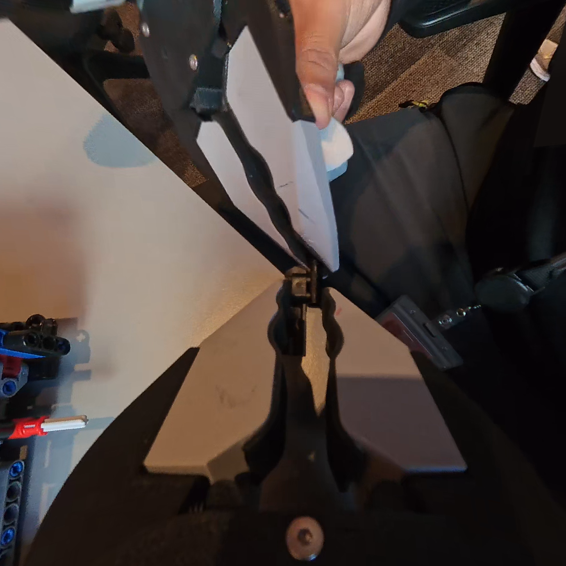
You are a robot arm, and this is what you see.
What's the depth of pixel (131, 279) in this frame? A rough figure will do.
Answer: 0.17 meters
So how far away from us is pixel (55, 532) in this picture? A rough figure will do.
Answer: 0.05 meters
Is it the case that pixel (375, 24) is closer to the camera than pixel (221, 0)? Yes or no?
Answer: No
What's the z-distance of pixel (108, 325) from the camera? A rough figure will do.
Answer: 0.16 meters
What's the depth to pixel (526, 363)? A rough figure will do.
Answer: 0.16 meters
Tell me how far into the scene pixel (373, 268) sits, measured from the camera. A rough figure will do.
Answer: 0.19 meters
